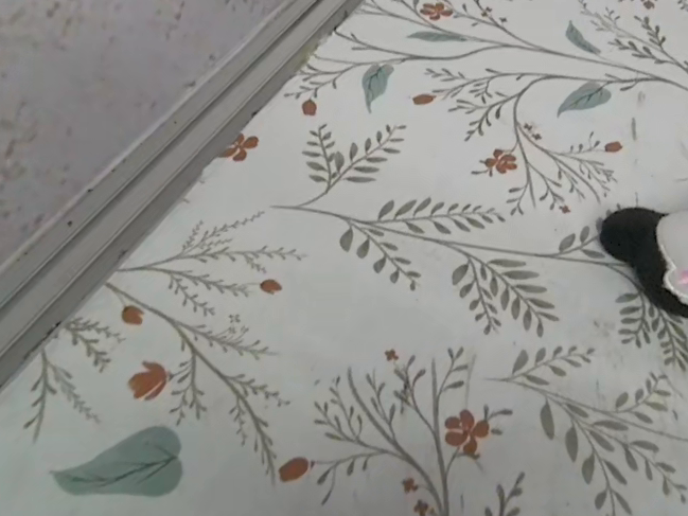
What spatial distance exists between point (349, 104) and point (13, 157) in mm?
129

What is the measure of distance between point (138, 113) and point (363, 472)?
195 mm

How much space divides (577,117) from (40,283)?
212 millimetres

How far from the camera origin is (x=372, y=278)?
9.55 inches

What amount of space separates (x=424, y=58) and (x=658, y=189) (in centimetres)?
12.0

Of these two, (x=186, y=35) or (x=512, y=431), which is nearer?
(x=512, y=431)

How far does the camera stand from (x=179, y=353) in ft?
0.756

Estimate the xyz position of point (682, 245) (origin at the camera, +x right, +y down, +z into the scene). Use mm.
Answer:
(112, -4, 222)

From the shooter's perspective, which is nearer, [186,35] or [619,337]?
[619,337]

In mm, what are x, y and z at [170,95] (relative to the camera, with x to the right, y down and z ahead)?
(-79, -72, 342)

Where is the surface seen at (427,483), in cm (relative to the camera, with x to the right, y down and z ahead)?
(2.4, 5.7, 19.9)

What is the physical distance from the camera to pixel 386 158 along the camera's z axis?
0.279 m

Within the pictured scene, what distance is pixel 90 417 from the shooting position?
0.720 ft

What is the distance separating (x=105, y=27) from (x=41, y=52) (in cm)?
2.9

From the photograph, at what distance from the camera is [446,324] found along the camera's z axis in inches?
9.05

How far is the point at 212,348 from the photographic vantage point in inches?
9.05

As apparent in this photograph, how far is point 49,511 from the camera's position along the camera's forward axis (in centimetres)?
20.3

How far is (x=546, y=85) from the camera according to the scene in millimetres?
303

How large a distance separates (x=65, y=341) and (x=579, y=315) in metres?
0.163

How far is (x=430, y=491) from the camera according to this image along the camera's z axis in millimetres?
198
